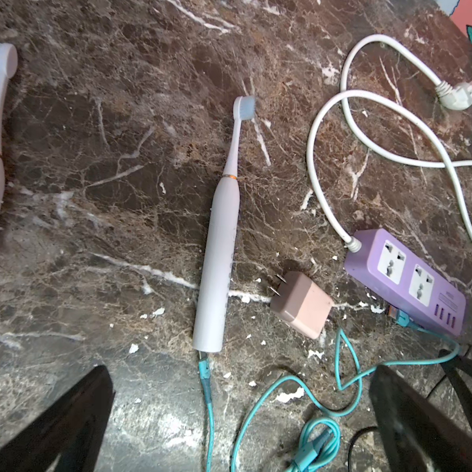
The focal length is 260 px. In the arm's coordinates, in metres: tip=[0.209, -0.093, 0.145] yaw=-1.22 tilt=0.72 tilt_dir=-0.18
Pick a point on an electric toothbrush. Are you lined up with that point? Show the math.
Electric toothbrush: pixel (223, 222)
Where the gripper would land, going straight down: (173, 316)
Offset right in the image ≈ 0.036 m
Offset up in the image ≈ 0.073 m
Image right, in the arm's axes = (cos(yaw), sin(yaw)) = (cos(-1.22), sin(-1.22)) = (0.344, -0.939)
Image up, in the arm's axes = (-sin(yaw), cos(yaw)) = (0.939, 0.344)
Move = offset right × image right + offset up × image up = 0.036 × (0.344, -0.939) + 0.073 × (0.939, 0.344) = (0.081, -0.009) m
New position = tip + move = (0.209, -0.093) + (0.081, -0.009) = (0.290, -0.102) m
Length of the move = √(0.081² + (-0.009)²) = 0.081 m
Lined up (within 0.02 m)? 0.081 ≥ 0.02, so no
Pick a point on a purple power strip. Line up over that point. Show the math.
Purple power strip: pixel (383, 266)
Where the gripper would land, going straight down: (173, 316)
Offset right in the image ≈ 0.206 m
Offset up in the image ≈ 0.039 m
Image right, in the arm's axes = (cos(yaw), sin(yaw)) = (cos(-1.22), sin(-1.22)) = (0.344, -0.939)
Image up, in the arm's axes = (-sin(yaw), cos(yaw)) = (0.939, 0.344)
Move = offset right × image right + offset up × image up = 0.206 × (0.344, -0.939) + 0.039 × (0.939, 0.344) = (0.107, -0.180) m
New position = tip + move = (0.209, -0.093) + (0.107, -0.180) = (0.316, -0.273) m
Length of the move = √(0.107² + (-0.180)²) = 0.209 m
Lined up before the move (within 0.02 m)? 0.209 ≥ 0.02, so no
